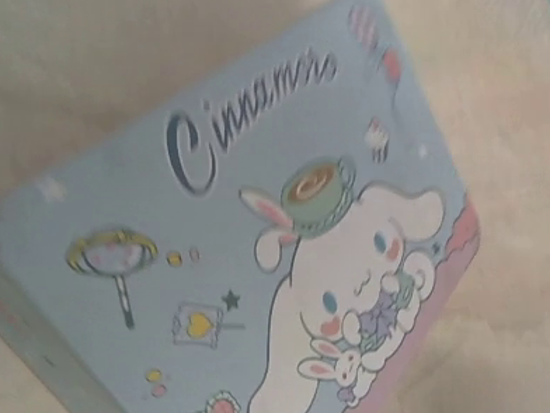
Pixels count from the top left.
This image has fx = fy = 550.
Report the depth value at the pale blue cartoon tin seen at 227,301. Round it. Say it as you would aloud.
Sixteen centimetres
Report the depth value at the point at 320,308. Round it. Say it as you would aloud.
Eighteen centimetres
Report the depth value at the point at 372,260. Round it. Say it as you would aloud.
Twenty centimetres
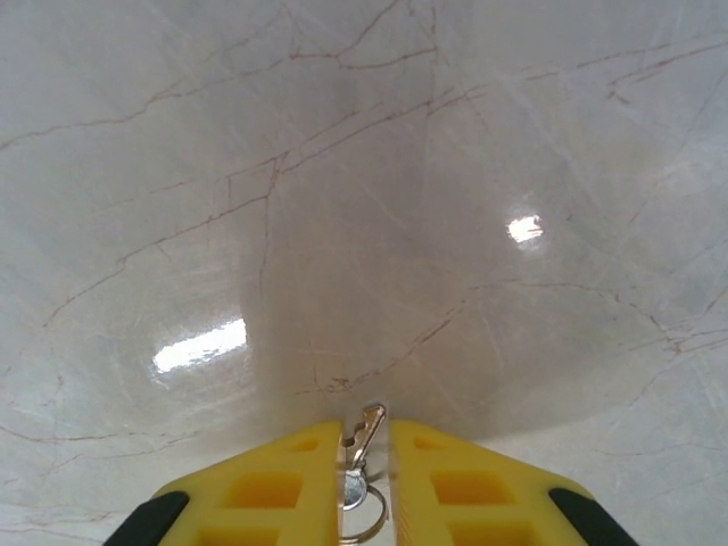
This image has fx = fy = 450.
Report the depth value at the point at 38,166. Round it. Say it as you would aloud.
Seven centimetres
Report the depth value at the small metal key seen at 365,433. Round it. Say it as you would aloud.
Nine centimetres
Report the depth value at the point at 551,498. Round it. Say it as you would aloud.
Six centimetres
